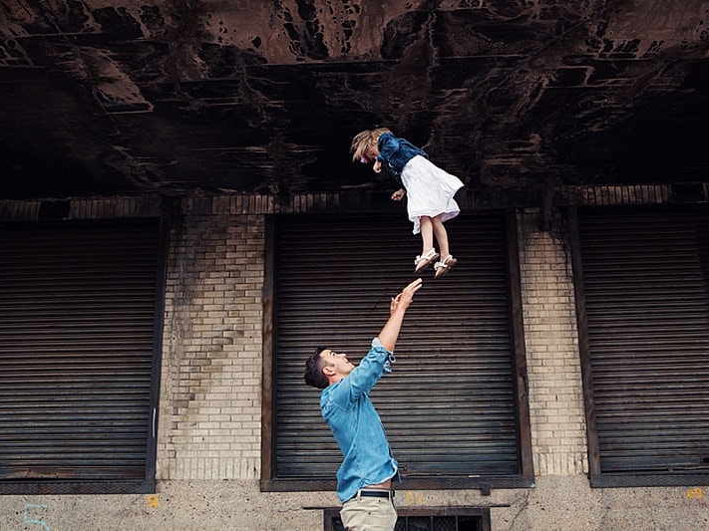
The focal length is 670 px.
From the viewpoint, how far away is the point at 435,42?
5182 millimetres

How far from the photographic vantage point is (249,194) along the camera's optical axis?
8.31 m

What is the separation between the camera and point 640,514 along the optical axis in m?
7.11

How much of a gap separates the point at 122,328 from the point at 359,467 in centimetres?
526

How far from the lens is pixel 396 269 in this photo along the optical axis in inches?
327

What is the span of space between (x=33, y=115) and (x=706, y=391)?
777 centimetres

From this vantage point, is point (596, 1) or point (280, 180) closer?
point (596, 1)

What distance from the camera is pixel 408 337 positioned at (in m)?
8.08

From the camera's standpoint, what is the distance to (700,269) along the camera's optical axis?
26.5 feet

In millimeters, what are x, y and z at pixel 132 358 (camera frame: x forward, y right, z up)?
(8153, -2694, -1124)

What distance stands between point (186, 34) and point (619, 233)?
569 cm

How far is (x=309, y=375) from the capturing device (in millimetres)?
4259

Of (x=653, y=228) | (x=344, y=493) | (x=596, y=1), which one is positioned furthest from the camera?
(x=653, y=228)

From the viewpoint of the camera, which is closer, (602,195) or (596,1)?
(596,1)

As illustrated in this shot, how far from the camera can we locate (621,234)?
823cm

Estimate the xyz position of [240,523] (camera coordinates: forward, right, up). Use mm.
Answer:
(7262, -1230, -2796)

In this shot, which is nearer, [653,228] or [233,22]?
[233,22]

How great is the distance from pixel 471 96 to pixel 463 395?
362cm

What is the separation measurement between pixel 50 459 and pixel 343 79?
224 inches

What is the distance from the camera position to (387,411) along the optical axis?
7.86 metres

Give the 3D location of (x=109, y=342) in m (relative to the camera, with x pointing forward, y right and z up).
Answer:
(8.24, -3.00, -0.94)

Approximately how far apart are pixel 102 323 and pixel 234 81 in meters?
4.08

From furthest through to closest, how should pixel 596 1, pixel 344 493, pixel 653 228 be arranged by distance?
1. pixel 653 228
2. pixel 596 1
3. pixel 344 493
